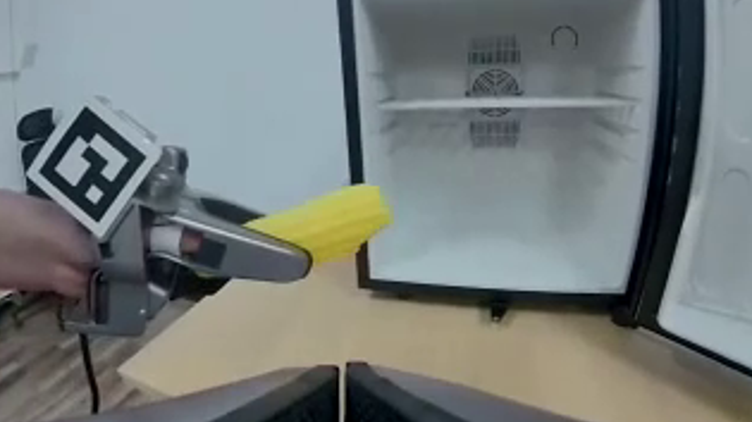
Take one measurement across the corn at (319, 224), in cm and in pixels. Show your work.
Actual span ≈ 4.8 cm
Opposite edges: (311, 201), (334, 262)
Span in pixels = sqrt((334 - 311)^2 + (262 - 201)^2) = 65 px
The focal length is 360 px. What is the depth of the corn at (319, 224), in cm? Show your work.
Distance from the camera = focal length * actual span / span in pixels = 360 * 4.8 / 65 = 26.6 cm
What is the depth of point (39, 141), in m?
1.743
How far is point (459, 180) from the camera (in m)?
0.658
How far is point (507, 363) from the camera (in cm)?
40.4
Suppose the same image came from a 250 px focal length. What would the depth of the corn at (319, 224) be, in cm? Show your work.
Distance from the camera = focal length * actual span / span in pixels = 250 * 4.8 / 65 = 18.5 cm
